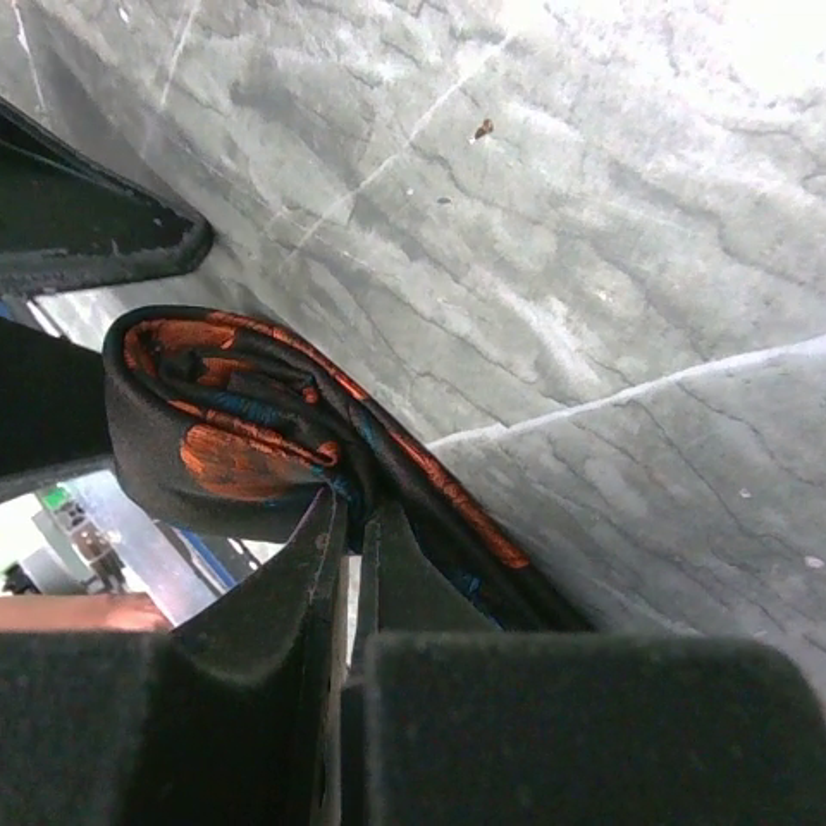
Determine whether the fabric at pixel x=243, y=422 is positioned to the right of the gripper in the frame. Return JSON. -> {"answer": false}
